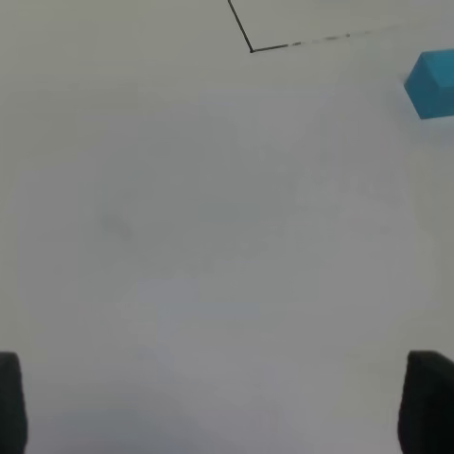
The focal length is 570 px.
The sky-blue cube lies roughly 41.2 cm from the fingertips.
